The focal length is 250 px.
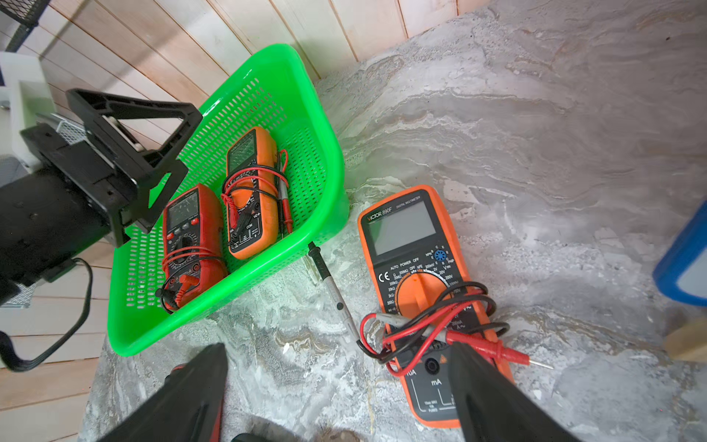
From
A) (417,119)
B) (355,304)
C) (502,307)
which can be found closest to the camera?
(502,307)

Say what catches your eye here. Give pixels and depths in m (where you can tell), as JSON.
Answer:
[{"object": "loose probe", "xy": [330, 280]}, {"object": "Victor multimeter", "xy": [412, 267], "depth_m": 0.211}, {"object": "marble table", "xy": [536, 153], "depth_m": 0.226}, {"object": "red multimeter", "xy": [193, 238], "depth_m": 0.333}]

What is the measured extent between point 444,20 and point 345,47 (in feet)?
0.450

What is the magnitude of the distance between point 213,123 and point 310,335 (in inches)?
12.38

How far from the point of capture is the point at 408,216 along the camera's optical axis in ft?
0.740

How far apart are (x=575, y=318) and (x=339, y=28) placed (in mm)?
401

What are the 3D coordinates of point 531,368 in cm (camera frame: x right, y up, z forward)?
(14.8, -10.8, 19.0)

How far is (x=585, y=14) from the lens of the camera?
0.785 ft

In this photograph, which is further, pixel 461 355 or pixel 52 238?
pixel 52 238

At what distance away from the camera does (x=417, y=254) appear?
0.696 ft

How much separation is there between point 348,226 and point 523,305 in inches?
7.11

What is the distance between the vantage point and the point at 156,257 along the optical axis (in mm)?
362

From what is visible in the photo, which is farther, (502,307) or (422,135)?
(422,135)

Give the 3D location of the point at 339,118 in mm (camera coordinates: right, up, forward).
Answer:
(0, 133, 356)

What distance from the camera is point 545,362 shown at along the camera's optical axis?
0.187 m

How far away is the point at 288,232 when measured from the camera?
321 millimetres

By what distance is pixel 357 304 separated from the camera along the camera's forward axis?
26.9 centimetres

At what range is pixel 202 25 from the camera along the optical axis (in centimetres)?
36.2
